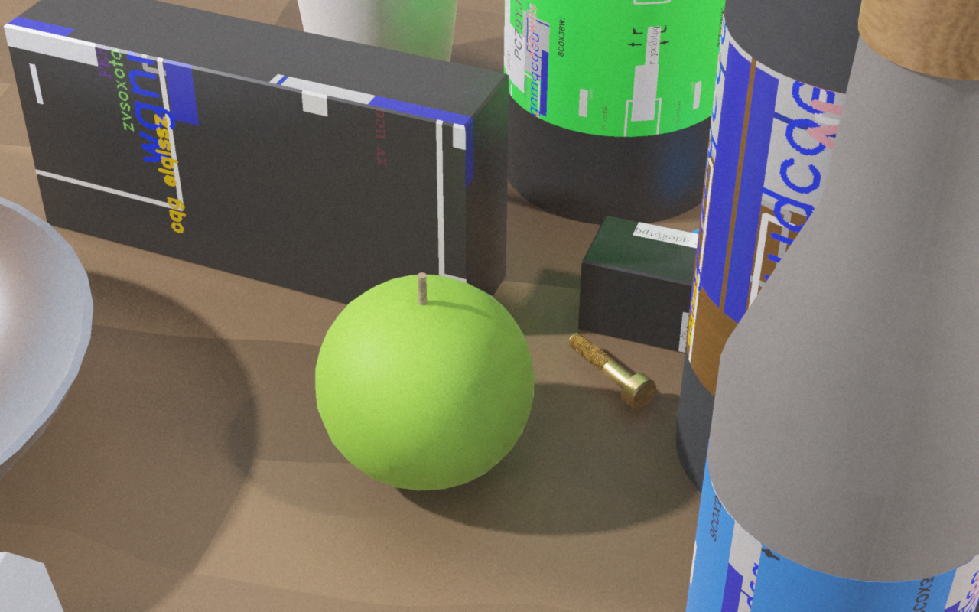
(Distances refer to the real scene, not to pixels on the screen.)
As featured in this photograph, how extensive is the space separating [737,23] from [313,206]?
7.41 inches

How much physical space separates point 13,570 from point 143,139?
31.7cm

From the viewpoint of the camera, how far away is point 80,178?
0.544 metres

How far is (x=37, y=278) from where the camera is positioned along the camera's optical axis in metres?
0.491

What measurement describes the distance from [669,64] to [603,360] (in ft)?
0.369

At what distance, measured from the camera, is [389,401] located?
0.419 meters

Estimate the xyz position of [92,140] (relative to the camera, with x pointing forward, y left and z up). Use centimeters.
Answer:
(53.0, 14.2, 5.9)

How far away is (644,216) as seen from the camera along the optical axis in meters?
0.567

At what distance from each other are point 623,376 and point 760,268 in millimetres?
103

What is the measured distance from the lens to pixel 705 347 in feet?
1.405

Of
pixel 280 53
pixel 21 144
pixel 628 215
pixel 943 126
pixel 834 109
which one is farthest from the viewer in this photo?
pixel 21 144

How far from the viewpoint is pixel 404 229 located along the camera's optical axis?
497mm

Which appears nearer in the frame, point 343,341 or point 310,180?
point 343,341

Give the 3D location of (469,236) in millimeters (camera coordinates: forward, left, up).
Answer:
(491, 7, 23)

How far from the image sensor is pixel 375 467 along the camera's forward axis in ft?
1.419

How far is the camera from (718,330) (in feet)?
1.372

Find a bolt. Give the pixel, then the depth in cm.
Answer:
(629, 384), 48.1 cm

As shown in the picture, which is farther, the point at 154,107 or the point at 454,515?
the point at 154,107
